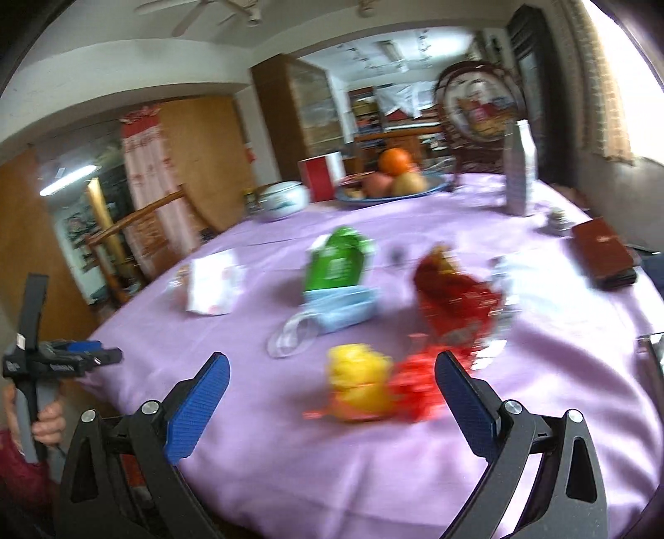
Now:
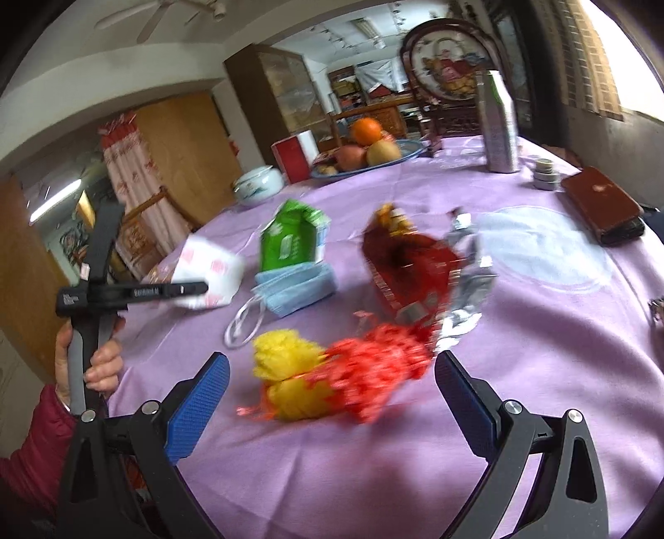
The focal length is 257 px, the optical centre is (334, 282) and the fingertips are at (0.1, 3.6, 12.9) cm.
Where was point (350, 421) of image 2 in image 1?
[410, 422]
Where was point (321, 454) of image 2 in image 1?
[388, 449]
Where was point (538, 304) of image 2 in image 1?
[547, 335]
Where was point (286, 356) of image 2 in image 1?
[362, 367]
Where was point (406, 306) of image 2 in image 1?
[451, 331]
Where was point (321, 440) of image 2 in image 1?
[388, 439]
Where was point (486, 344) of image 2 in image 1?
[509, 364]
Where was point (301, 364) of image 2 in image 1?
[373, 374]
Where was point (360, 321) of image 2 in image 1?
[412, 341]
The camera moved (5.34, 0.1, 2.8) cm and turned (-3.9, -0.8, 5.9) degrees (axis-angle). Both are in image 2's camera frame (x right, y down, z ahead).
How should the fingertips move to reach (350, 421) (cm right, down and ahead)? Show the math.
Same point in image 1: (410, 422)
Lens distortion: too large to triangulate
Estimated depth: about 12.9 cm
Right of the camera: about 0.9 cm
Down from the camera: about 7.8 cm
From the fingertips = (right, down, depth) - fingertips = (0.9, 7.8, 12.9) - (0.1, 3.6, 12.9) = (0.8, 4.2, 0.0) cm
If I closed now, would that point be between the fingertips? no
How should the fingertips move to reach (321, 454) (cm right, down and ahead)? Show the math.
Same point in image 1: (388, 449)
Lens distortion: too large to triangulate
Estimated depth: about 11.5 cm
Right of the camera: about -0.7 cm
Down from the camera: about 9.2 cm
From the fingertips = (right, down, depth) - fingertips = (-0.7, 9.2, 11.5) - (0.1, 3.6, 12.9) = (-0.8, 5.6, -1.4) cm
If I closed now, would that point be between the fingertips? no
